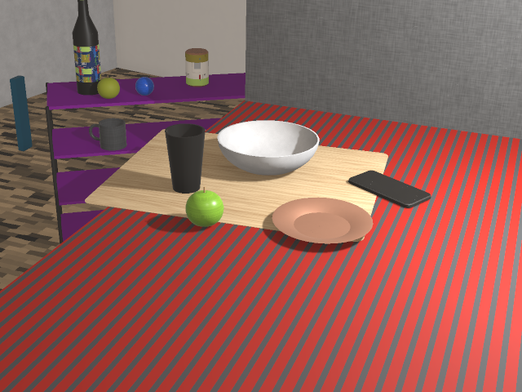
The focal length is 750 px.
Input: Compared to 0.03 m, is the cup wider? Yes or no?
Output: Yes
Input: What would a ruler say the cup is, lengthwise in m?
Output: 0.13 m
